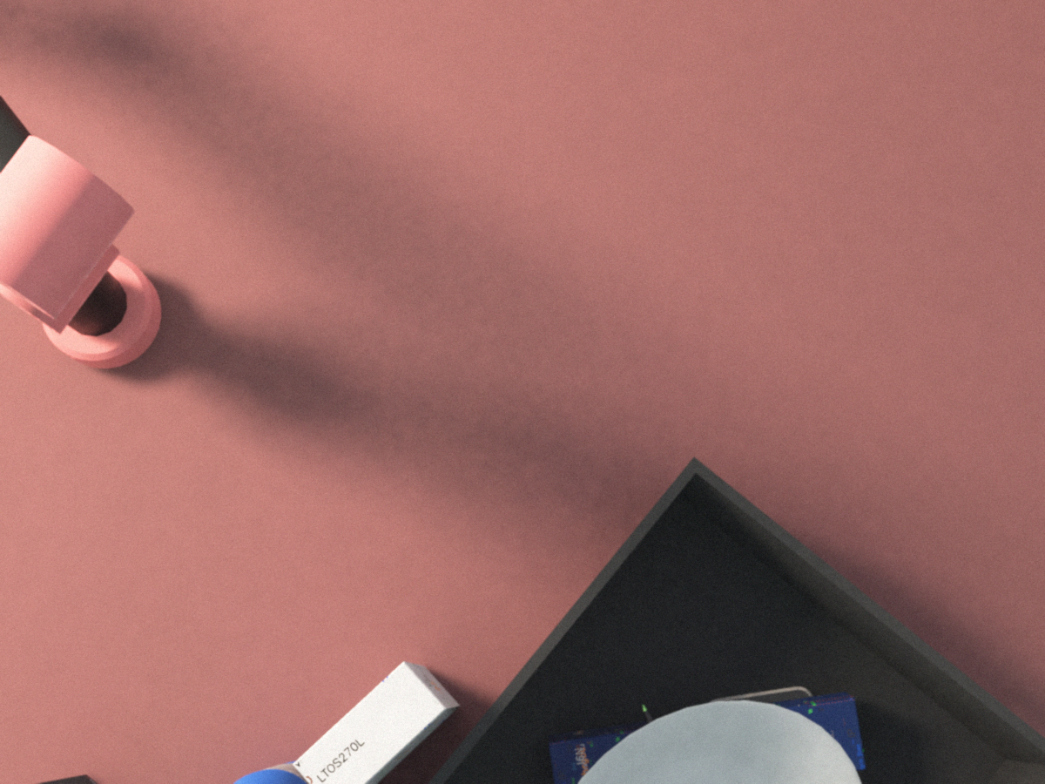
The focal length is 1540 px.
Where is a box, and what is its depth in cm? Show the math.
Position in the image: (380, 729)
Edges: (352, 709), (400, 760)
Span in the image = √((400 − 352)² + (760 − 709)²) = 70 px
Actual span ≈ 4.2 cm
Distance = focal length × actual span ÷ span in the image = 1540 × 4.2 ÷ 70 = 92.4 cm
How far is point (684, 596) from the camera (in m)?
1.07
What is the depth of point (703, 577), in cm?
107.8
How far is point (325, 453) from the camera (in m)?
1.10
